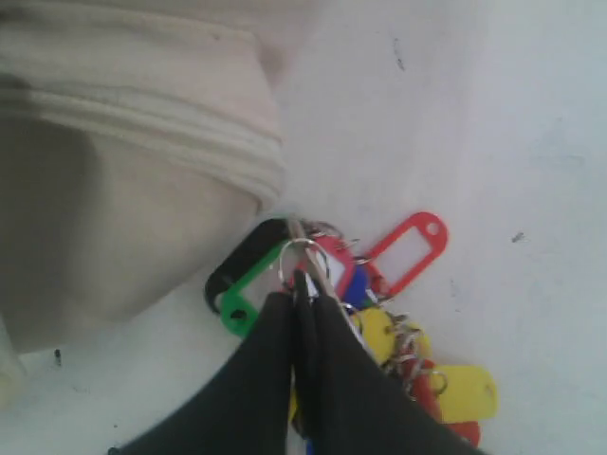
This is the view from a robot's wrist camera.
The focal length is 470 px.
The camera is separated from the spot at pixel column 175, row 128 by 8.5 cm.
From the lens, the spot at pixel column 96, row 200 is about 9.5 cm away.
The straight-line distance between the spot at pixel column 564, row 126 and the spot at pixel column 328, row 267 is 15.6 cm.
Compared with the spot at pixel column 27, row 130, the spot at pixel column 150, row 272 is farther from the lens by 2.2 cm.
